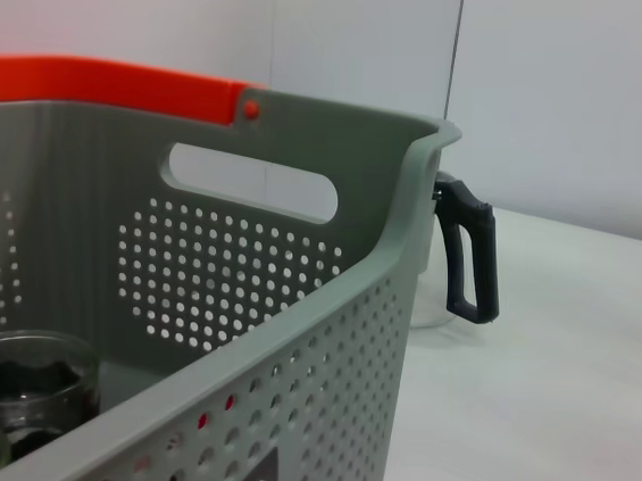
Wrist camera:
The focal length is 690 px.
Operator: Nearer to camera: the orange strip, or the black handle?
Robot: the orange strip
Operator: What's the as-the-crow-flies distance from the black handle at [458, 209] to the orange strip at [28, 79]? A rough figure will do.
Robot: 29 centimeters
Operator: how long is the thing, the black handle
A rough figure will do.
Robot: 11 centimeters
